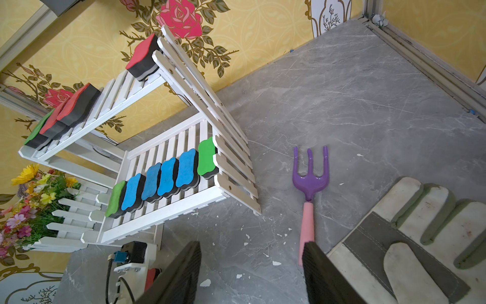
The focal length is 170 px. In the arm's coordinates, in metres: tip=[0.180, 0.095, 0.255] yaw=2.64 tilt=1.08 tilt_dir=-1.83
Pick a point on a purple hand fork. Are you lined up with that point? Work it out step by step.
Purple hand fork: pixel (309, 184)
Spot straight below the gripper: (309, 263)
Error right in the picture ≈ 0.024 m
Error up in the picture ≈ 0.127 m
Picture right, in the arm's axes = (cos(yaw), sin(yaw)) = (cos(2.64), sin(2.64)) = (-0.877, 0.481)
Picture up, in the arm's axes = (-sin(yaw), cos(yaw)) = (-0.481, -0.877)
Move = error right × picture right + error up × picture up = 0.024 × (-0.877, 0.481) + 0.127 × (-0.481, -0.877) = (-0.082, -0.100) m
New position = tip + move = (0.180, 0.095) + (-0.082, -0.100) = (0.098, -0.005) m
Distance to move = √((-0.082)² + (-0.100)²) = 0.129 m
Lined up (within 0.02 m)? 0.129 ≥ 0.02, so no
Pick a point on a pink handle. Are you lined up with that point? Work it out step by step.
Pink handle: pixel (307, 217)
Spot straight below the gripper: (309, 263)
Error right in the picture ≈ 0.011 m
Error up in the picture ≈ 0.065 m
Picture right, in the arm's axes = (cos(yaw), sin(yaw)) = (cos(2.64), sin(2.64)) = (-0.877, 0.481)
Picture up, in the arm's axes = (-sin(yaw), cos(yaw)) = (-0.481, -0.877)
Move = error right × picture right + error up × picture up = 0.011 × (-0.877, 0.481) + 0.065 × (-0.481, -0.877) = (-0.041, -0.052) m
New position = tip + move = (0.180, 0.095) + (-0.041, -0.052) = (0.139, 0.043) m
Distance to move = √((-0.041)² + (-0.052)²) = 0.066 m
Lined up (within 0.02 m)? 0.066 ≥ 0.02, so no
